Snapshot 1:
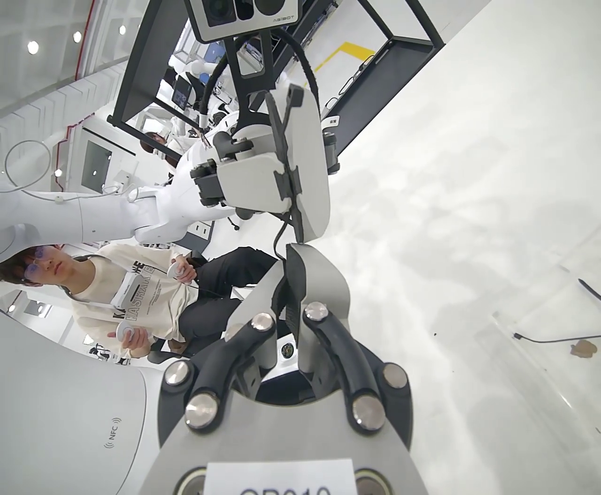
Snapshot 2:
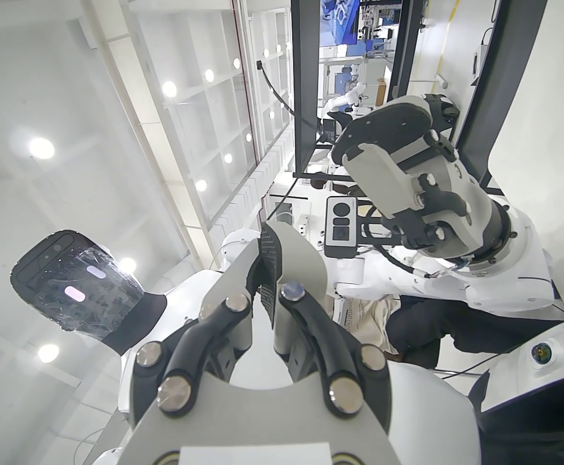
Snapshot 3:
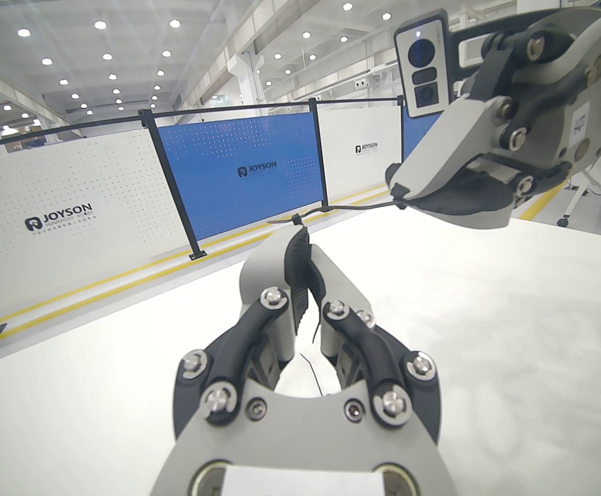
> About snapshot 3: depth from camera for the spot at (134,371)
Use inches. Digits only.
10.9
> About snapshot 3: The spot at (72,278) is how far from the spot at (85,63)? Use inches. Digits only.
189.3
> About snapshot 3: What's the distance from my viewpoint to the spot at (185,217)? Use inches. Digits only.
75.1
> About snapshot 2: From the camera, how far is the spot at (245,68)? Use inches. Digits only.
141.6
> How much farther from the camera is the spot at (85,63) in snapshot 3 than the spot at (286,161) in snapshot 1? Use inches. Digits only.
150.1
